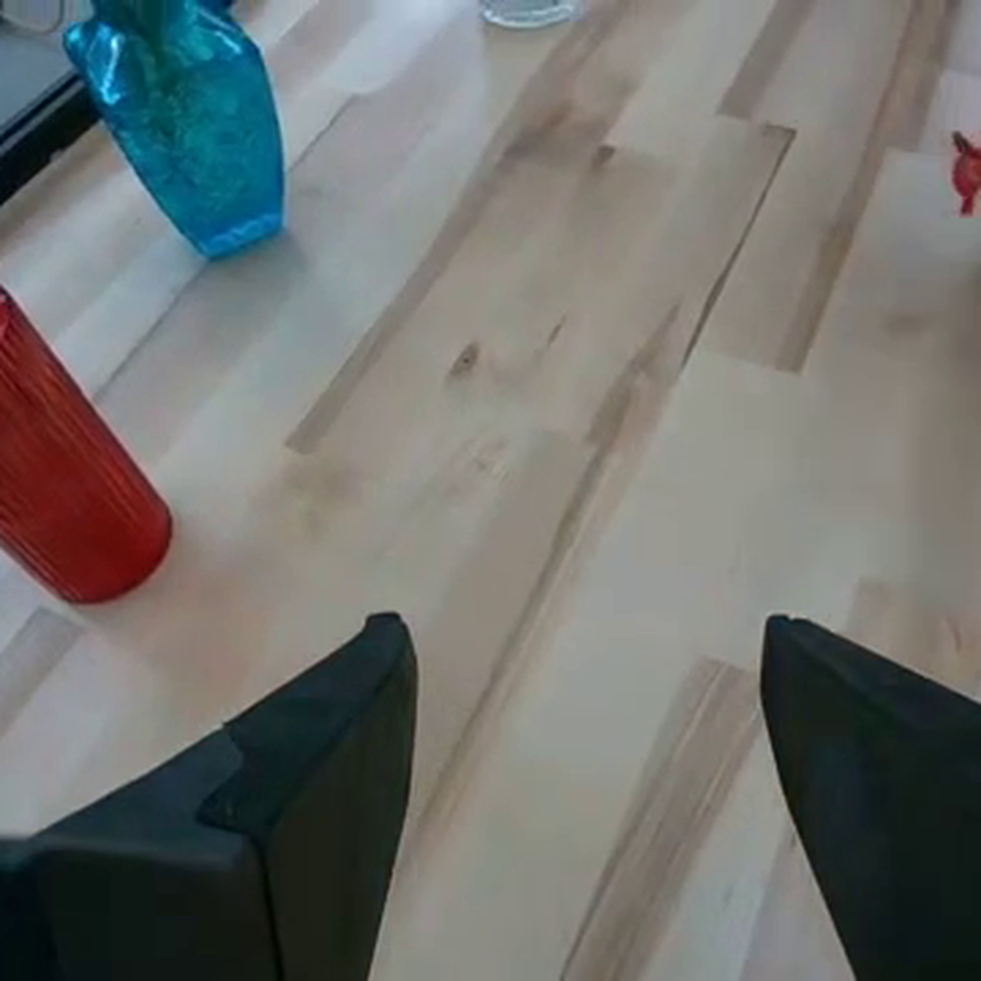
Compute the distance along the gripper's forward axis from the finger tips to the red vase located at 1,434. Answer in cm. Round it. 14 centimetres
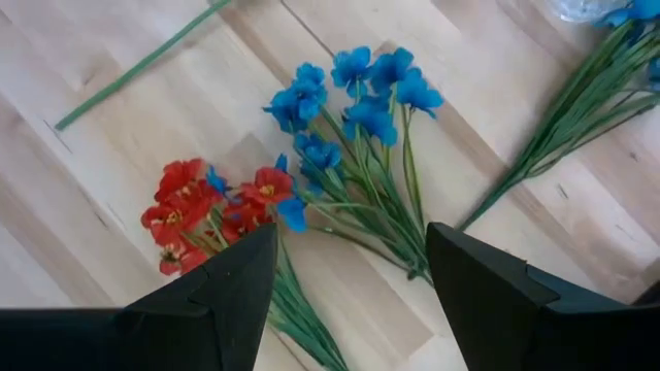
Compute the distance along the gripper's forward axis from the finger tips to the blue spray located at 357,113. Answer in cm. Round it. 13 centimetres
